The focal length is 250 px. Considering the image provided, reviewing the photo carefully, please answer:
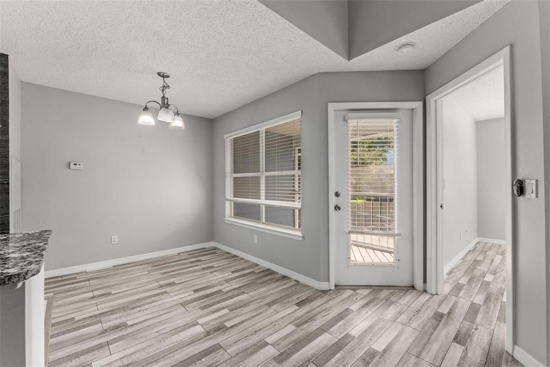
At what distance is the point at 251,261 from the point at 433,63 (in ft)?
11.3

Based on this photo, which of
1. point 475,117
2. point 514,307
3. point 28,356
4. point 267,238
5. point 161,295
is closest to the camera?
point 28,356

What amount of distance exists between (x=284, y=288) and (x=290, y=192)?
1.22 m

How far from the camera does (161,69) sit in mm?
2736

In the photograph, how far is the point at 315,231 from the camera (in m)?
2.92

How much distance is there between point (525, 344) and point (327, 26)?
2.90m

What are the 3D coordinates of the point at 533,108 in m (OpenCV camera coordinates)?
(1.71, -0.50, 1.62)

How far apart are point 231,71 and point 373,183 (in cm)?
207

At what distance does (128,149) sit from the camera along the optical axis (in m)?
3.83

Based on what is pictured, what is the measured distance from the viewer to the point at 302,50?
2.34 meters

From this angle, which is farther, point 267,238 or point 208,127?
point 208,127

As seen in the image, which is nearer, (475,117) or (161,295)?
(161,295)

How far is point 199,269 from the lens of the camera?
11.5 feet

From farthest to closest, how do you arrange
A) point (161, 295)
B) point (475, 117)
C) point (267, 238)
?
point (475, 117), point (267, 238), point (161, 295)

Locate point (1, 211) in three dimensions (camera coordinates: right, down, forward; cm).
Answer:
(-249, 25, 223)

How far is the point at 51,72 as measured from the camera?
2799 millimetres

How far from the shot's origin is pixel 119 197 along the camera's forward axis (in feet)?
12.3

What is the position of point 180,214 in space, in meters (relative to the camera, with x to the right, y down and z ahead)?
(-1.70, 0.56, 4.39)

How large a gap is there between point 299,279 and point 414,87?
2.61 m

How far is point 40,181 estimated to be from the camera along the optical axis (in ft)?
10.3

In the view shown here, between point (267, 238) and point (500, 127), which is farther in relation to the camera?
point (500, 127)

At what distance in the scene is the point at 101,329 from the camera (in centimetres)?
210

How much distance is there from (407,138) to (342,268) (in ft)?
5.45
